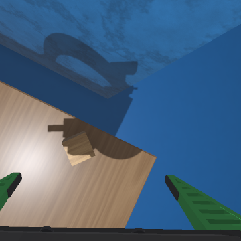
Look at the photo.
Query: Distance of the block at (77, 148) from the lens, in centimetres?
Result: Roughly 20.5 cm from the viewpoint.
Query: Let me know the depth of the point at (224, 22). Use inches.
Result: Around 10.7 in.
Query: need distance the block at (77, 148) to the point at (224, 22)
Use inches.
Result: About 10.8 in apart.
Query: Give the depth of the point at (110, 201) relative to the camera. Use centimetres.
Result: It's roughly 25.0 cm from the lens.
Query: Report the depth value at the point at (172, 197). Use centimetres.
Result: Around 123.5 cm.
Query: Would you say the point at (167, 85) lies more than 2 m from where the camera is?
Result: no
